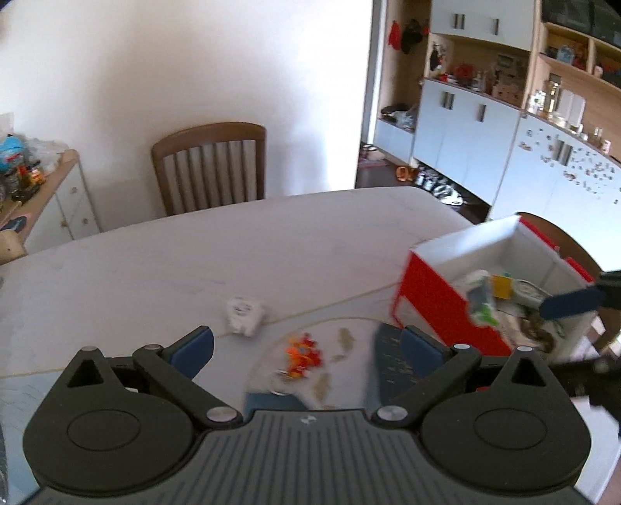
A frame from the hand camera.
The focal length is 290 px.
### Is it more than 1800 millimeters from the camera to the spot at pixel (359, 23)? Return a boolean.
False

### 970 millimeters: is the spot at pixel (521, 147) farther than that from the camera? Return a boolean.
True

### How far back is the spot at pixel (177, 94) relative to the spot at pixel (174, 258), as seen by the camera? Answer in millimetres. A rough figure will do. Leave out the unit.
454

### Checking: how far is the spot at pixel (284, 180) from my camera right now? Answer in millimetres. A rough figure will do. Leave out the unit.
1334

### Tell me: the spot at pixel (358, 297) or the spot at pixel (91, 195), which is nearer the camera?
spot at pixel (358, 297)

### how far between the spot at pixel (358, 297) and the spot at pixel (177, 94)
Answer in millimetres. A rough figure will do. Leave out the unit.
1009

